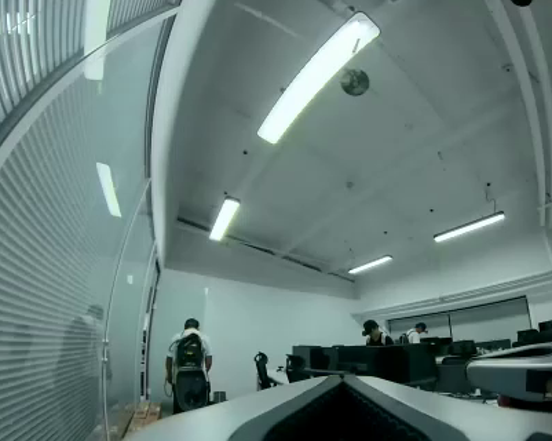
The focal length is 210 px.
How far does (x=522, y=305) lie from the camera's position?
6.332 feet

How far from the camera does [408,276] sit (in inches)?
174.14

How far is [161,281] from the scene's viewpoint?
12.740 feet

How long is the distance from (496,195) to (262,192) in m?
4.140

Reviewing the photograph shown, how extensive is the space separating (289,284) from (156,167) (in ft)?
13.799

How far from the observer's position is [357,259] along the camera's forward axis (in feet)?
17.009

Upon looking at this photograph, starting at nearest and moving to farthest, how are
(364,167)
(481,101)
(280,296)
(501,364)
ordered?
(501,364)
(481,101)
(364,167)
(280,296)

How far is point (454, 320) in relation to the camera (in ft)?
10.273

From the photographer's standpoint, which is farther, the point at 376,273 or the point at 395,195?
the point at 376,273

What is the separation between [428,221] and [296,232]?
9.338ft

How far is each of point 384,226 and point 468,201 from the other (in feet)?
5.608

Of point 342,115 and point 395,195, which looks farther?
point 395,195

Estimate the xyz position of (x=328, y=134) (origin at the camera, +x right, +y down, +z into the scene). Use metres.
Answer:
(0.628, -1.145, 2.671)

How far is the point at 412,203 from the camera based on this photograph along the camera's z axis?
10.416 ft

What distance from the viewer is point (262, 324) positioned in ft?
14.229

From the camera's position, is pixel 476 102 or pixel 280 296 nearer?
pixel 476 102

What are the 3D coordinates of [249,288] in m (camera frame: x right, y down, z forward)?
(-0.641, 1.524, 4.679)

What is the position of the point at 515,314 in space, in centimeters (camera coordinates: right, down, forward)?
(452.3, 157.6, 198.1)

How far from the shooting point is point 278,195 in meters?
3.824

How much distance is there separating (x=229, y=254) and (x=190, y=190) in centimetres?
164.1

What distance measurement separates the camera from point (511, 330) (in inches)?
75.81

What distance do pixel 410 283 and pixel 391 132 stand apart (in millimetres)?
3808

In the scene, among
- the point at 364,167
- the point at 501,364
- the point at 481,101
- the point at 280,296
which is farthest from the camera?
the point at 280,296
